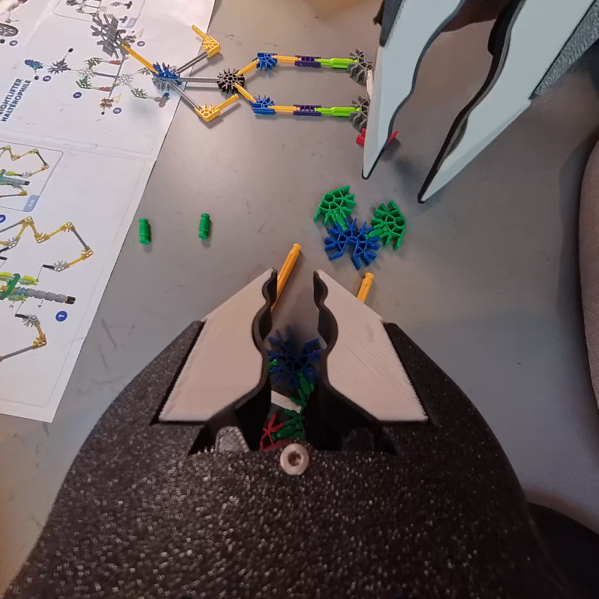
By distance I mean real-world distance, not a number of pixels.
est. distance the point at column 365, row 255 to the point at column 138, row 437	15.3 cm
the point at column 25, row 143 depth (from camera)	19.4 cm
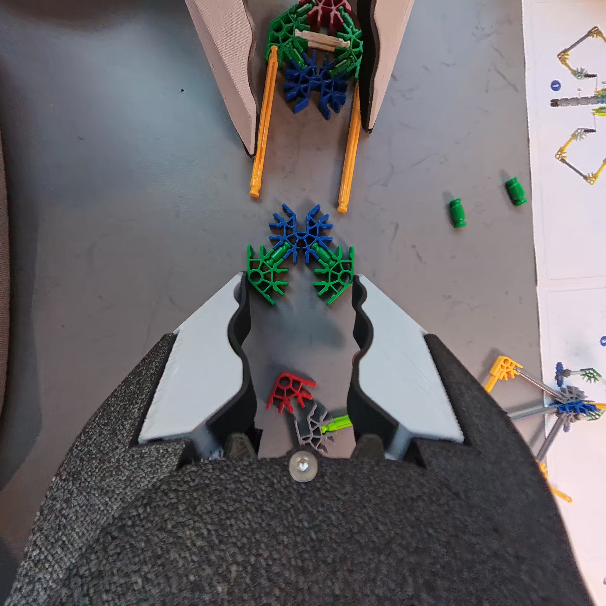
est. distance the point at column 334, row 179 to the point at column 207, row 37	8.5 cm
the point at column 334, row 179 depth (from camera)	15.7 cm
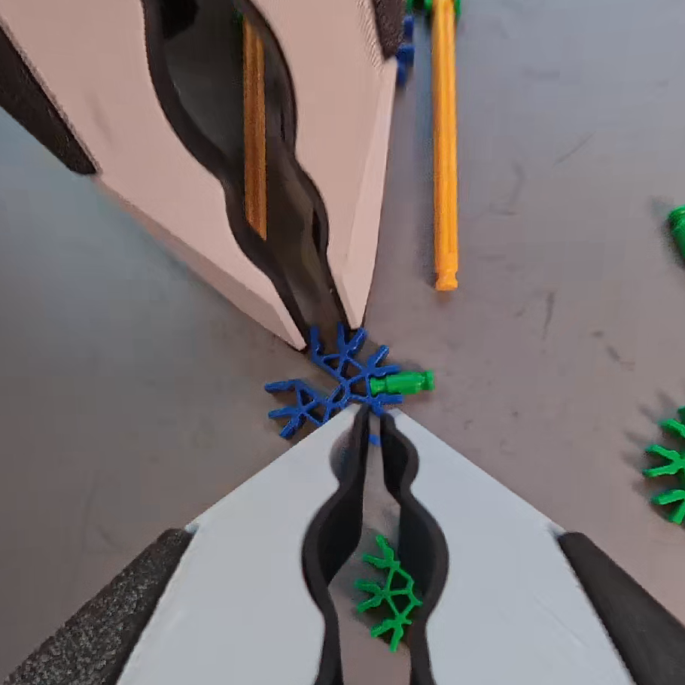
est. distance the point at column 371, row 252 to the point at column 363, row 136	2.9 cm
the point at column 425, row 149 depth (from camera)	18.8 cm
